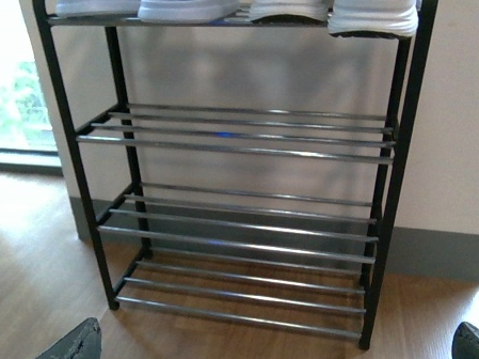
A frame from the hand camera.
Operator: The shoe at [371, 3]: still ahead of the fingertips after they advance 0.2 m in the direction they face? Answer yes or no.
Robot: yes
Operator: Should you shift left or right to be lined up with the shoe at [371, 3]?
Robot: right
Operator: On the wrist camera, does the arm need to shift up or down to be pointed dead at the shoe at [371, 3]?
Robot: up
